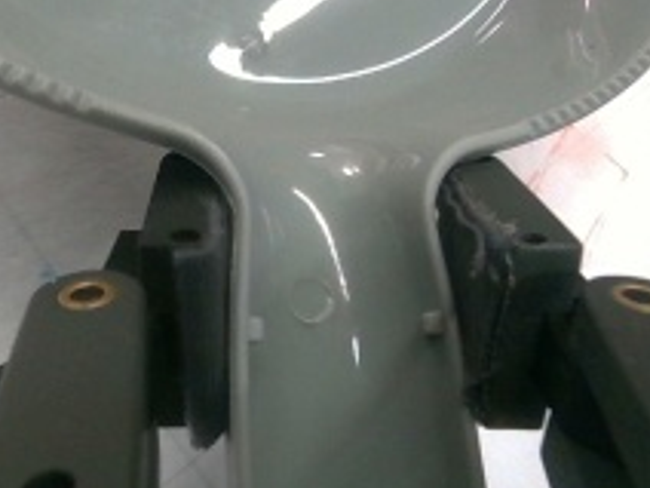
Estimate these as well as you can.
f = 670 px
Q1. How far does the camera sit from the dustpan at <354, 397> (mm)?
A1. It's roughly 83 mm from the lens.

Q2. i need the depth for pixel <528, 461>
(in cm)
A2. Maybe 15.8 cm.

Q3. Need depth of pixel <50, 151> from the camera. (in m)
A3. Close to 0.149 m.

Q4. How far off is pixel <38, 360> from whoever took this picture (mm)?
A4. That's 63 mm.

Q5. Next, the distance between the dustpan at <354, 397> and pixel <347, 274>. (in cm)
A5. Estimated: 1.6 cm.

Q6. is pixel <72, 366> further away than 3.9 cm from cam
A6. yes

